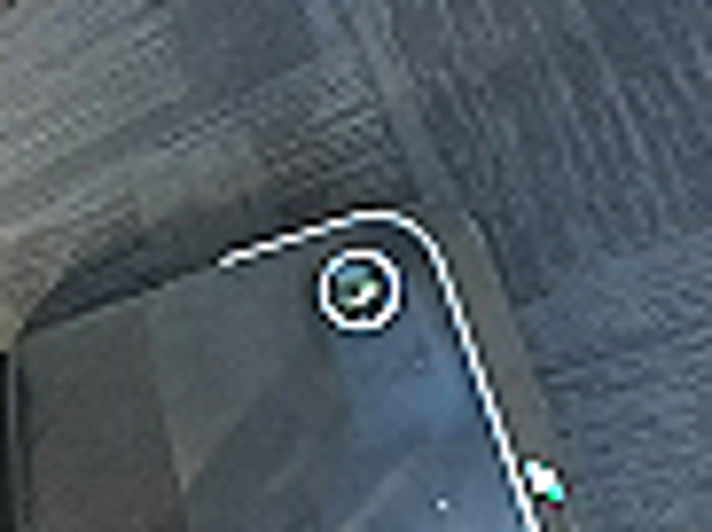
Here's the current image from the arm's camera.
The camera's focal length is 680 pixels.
The surface at <230, 387> and the surface at <535, 89>: how much farther off is the second one in centimeters? -> 23.3
Depth to the surface at <199, 402>, please. Give it in centimeters. -> 49.2
quick check: the surface at <58, 449> or the surface at <238, 222> closer to cam? -> surface at <58, 449>
If you measured from the camera, would the surface at <230, 97> or the surface at <113, 512> be closer? -> surface at <113, 512>
